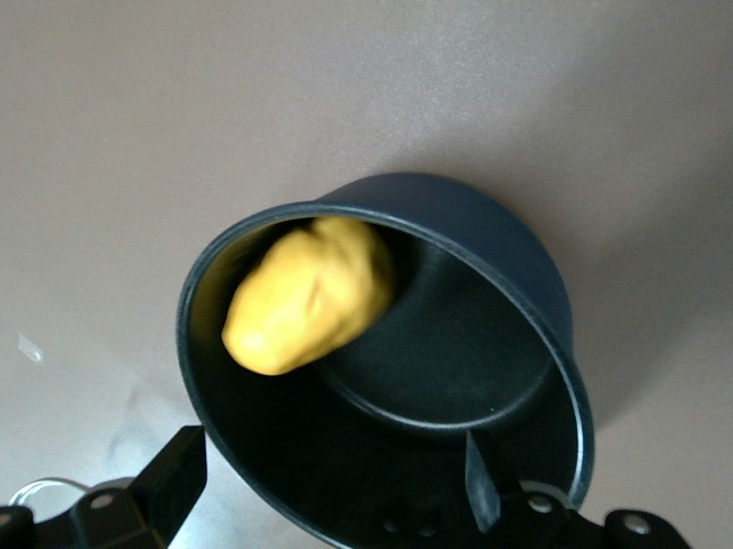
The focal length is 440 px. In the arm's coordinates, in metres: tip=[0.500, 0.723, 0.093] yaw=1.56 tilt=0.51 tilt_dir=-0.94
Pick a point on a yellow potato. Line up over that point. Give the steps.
Yellow potato: at (322, 285)
Spot straight below the gripper: (413, 330)
Offset right in the image ≈ -0.023 m
Offset up in the image ≈ 0.044 m
Image right, in the arm's axes = (cos(yaw), sin(yaw)) = (cos(1.56), sin(1.56)) = (0.011, 1.000)
Image up, in the arm's axes = (-sin(yaw), cos(yaw)) = (-1.000, 0.011)
Move = offset right * image right + offset up * image up = -0.023 * (0.011, 1.000) + 0.044 * (-1.000, 0.011) = (-0.044, -0.023) m
Target = tip + move = (0.500, 0.723) + (-0.044, -0.023) = (0.456, 0.700) m
Length of the move = sqrt((-0.044)^2 + (-0.023)^2) = 0.050 m
Lined up already (within 0.02 m)? 0.050 >= 0.02, so no
